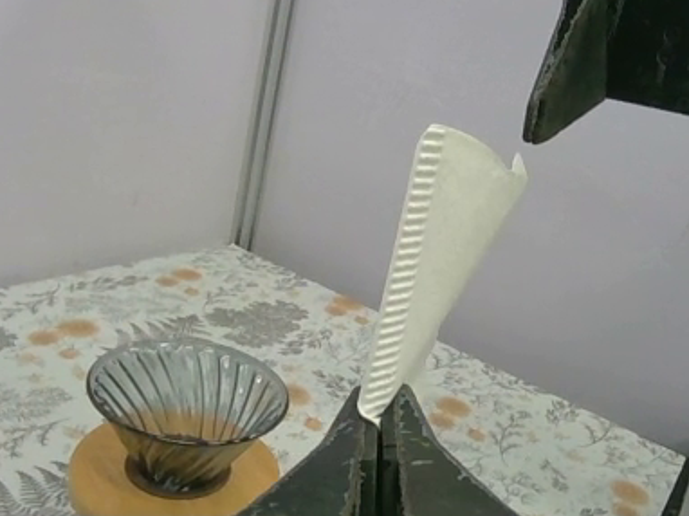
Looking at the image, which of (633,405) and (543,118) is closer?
(543,118)

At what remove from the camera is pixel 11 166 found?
787 millimetres

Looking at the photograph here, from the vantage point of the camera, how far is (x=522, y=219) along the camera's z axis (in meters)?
0.90

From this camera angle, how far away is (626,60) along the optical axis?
260 millimetres

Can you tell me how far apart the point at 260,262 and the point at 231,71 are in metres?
0.27

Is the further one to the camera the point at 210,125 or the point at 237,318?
the point at 210,125

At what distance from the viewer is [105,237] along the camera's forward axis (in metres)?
0.93

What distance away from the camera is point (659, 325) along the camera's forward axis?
825 mm

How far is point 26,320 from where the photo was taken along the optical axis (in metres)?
0.75

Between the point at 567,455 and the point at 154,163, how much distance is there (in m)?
0.63

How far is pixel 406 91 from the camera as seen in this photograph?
96.4cm

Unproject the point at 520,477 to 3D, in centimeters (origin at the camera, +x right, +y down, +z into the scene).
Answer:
(17.1, 21.3, 66.3)

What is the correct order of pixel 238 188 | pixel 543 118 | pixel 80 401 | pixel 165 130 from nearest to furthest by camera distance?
1. pixel 543 118
2. pixel 80 401
3. pixel 165 130
4. pixel 238 188

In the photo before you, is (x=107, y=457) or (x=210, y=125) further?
(x=210, y=125)

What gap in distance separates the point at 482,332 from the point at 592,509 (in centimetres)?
34.4

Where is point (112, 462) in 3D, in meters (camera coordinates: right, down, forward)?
(-0.131, 0.116, 0.400)

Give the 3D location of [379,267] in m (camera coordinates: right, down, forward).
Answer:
(0.052, 0.015, 1.022)

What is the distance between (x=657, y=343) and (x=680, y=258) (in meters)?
0.11

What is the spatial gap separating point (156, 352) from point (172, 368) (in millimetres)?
14

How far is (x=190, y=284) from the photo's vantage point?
3.048 feet

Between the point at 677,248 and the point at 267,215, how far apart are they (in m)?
0.60

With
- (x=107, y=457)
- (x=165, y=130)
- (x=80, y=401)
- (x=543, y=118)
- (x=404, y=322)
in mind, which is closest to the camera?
(x=404, y=322)

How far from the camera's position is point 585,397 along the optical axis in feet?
2.89
